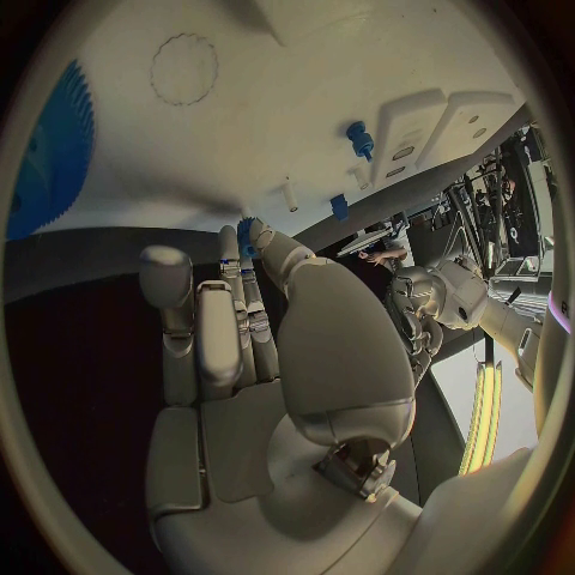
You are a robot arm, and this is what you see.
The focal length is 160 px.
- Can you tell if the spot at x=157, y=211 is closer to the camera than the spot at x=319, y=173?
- Yep
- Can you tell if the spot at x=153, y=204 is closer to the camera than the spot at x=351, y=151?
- Yep
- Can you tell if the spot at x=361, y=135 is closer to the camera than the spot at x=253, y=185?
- Yep
